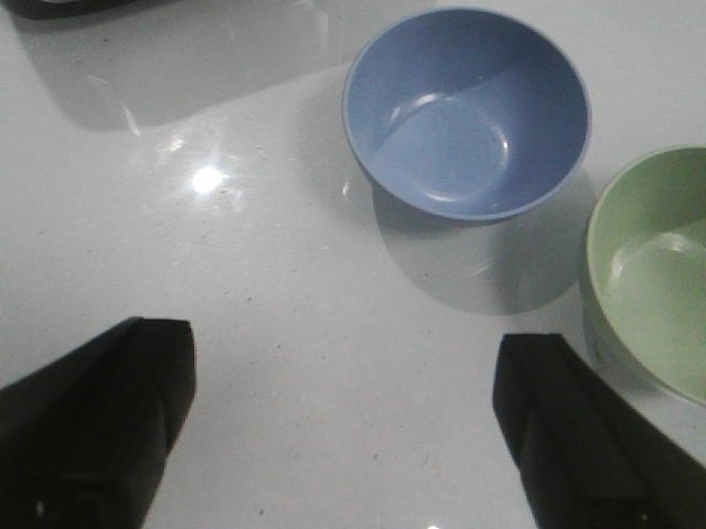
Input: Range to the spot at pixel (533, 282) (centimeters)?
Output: Depth: 32 cm.
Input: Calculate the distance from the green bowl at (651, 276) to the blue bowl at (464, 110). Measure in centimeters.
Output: Close to 15 cm.
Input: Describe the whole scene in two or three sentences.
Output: Two black gripper fingers reach in from the bottom corners over a glossy, pale surface with small specks and a bright light reflection. An empty blue bowl sits toward the top, and an empty light green bowl is partly cut off at the right edge. Part of a dark object shows at the top left.
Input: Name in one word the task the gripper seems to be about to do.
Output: Grasping
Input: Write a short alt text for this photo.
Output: Two empty bowls near a robot gripper
